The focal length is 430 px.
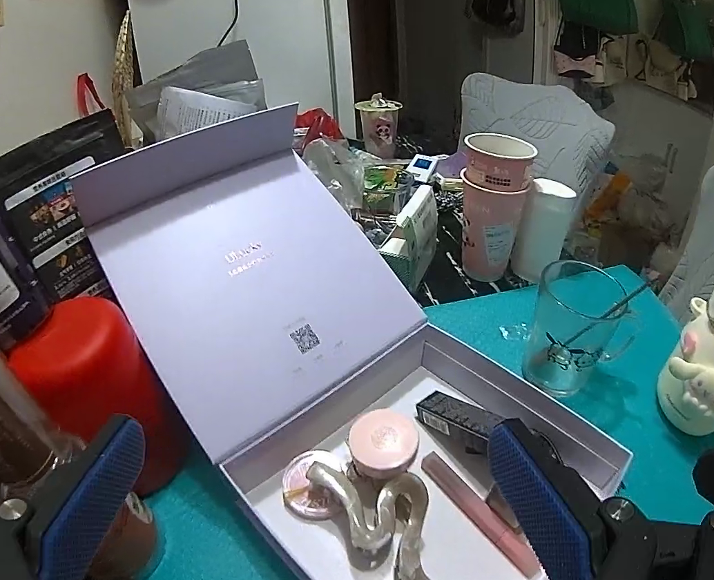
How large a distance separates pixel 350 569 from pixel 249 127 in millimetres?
379

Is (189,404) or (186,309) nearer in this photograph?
(189,404)

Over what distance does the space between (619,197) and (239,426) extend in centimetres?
212.1

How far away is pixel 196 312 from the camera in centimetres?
30.8

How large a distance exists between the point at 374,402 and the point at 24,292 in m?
0.307

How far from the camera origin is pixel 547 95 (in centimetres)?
72.4

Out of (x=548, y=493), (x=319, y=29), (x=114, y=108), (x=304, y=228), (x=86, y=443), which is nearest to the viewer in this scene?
(x=548, y=493)

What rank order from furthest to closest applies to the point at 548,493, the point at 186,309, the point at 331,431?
the point at 331,431, the point at 186,309, the point at 548,493

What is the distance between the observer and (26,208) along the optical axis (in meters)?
0.257

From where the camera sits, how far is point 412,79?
133.75 inches

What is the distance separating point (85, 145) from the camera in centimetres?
28.7

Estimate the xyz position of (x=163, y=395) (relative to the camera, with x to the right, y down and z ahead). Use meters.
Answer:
(-0.146, 0.082, 0.293)

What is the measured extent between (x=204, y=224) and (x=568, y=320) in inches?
12.53

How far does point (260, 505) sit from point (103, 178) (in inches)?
11.36

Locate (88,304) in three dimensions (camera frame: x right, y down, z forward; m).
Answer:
(-0.195, 0.010, 0.264)

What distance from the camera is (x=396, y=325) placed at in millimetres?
369

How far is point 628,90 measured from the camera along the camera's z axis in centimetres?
176.3

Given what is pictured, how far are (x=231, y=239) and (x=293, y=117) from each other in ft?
0.473

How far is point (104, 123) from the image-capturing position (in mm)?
294

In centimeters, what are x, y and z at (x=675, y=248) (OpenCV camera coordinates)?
(141.7, -18.3, 147.5)

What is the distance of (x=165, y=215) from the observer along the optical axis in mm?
334

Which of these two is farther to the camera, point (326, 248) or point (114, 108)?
point (114, 108)

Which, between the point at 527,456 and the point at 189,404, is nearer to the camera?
the point at 527,456
